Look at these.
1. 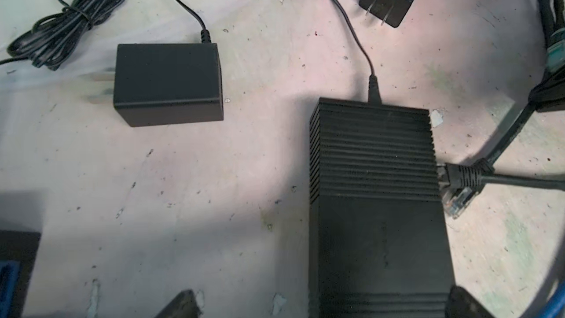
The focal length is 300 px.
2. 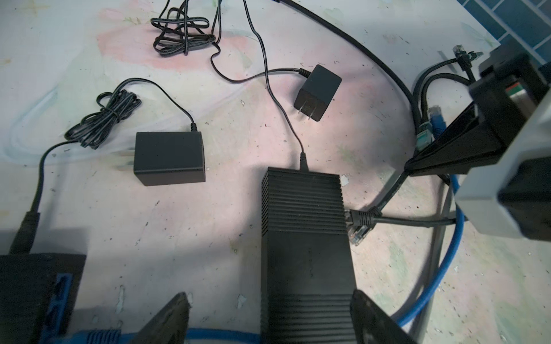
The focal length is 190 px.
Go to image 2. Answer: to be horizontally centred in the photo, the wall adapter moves right.
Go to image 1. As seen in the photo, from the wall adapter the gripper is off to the right.
